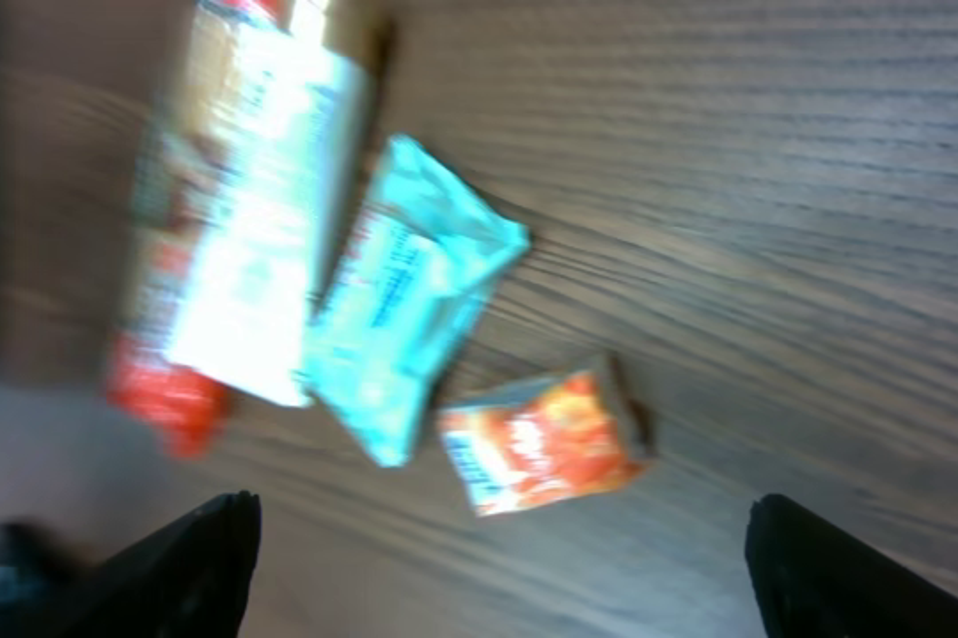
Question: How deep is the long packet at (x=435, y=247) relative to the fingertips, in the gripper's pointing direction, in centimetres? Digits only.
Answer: 16.0

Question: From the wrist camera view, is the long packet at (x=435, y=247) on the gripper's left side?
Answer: Yes.

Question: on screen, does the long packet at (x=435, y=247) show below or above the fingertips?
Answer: Above.

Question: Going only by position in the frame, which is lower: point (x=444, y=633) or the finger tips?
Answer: Point (x=444, y=633).

